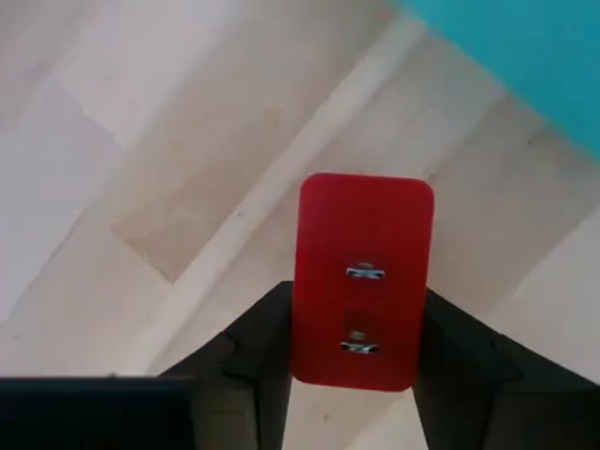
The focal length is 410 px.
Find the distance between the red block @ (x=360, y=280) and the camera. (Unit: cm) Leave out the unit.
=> 8.4
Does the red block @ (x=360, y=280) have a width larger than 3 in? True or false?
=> false
